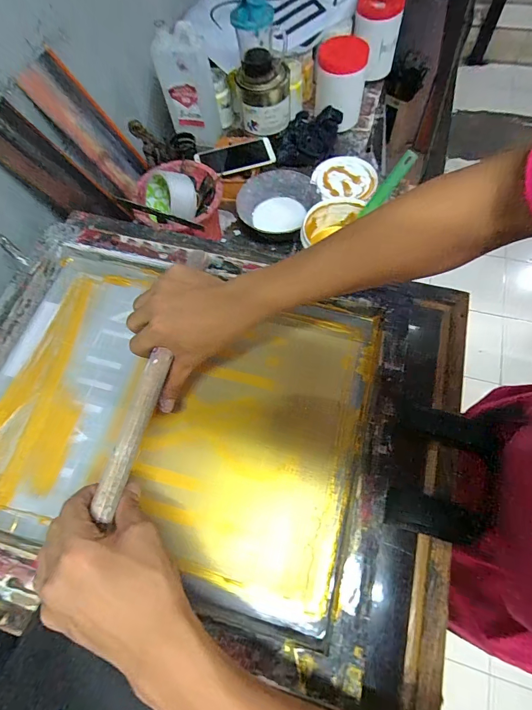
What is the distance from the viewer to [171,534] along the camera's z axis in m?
0.365

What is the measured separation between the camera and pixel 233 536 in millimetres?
363

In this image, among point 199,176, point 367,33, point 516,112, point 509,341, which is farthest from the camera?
point 516,112

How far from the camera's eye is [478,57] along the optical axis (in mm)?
1732

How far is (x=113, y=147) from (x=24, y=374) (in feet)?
1.519

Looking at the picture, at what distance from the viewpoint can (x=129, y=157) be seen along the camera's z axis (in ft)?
2.260

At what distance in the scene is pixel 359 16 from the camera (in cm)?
77.5

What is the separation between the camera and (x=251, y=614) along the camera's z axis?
0.336 meters

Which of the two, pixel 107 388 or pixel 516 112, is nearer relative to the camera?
pixel 107 388

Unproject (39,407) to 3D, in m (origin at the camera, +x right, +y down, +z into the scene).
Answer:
(-0.273, 0.063, 0.425)

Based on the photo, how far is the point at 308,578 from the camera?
34.0cm

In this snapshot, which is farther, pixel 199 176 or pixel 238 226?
pixel 238 226

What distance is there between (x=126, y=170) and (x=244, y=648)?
756 millimetres

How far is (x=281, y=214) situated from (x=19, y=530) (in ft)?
2.149

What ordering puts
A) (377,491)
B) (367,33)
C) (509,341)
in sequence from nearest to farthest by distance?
(377,491) < (367,33) < (509,341)

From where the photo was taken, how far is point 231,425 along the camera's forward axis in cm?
41.2

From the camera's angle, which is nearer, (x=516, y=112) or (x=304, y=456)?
(x=304, y=456)

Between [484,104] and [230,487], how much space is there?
2.612 meters

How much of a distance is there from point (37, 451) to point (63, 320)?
0.567ft

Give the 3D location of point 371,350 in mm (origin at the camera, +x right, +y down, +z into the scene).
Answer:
(131, -5, 435)

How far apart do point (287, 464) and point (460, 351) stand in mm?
266

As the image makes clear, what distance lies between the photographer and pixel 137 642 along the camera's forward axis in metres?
0.226

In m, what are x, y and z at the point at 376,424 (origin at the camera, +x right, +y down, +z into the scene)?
(0.117, 0.074, 0.372)
